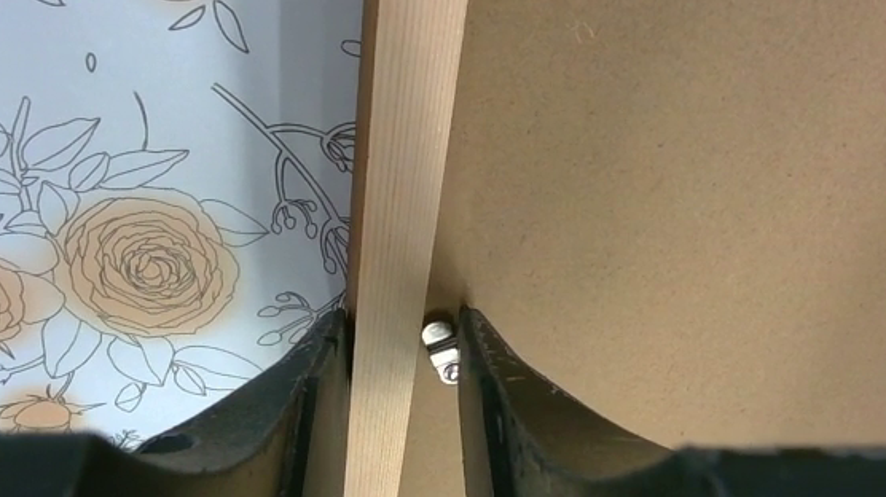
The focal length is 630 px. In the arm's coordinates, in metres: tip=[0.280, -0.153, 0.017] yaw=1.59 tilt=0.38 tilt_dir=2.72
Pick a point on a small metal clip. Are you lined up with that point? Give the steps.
Small metal clip: pixel (437, 333)
Going straight down, the gripper lands at: (401, 329)
Offset right in the image ≈ 0.010 m
Offset up in the image ≈ -0.005 m
Image right, in the arm's axes = (cos(yaw), sin(yaw)) = (cos(1.59), sin(1.59)) = (-0.019, 1.000)
Image up, in the arm's axes = (-sin(yaw), cos(yaw)) = (-1.000, -0.019)
Move = offset right × image right + offset up × image up = 0.010 × (-0.019, 1.000) + (-0.005) × (-1.000, -0.019) = (0.005, 0.010) m
Goal = tip + move = (0.280, -0.153) + (0.005, 0.010) = (0.285, -0.143) m
Length of the move = √(0.005² + 0.010²) = 0.011 m
Lined up (within 0.02 m)? 0.011 < 0.02, so yes
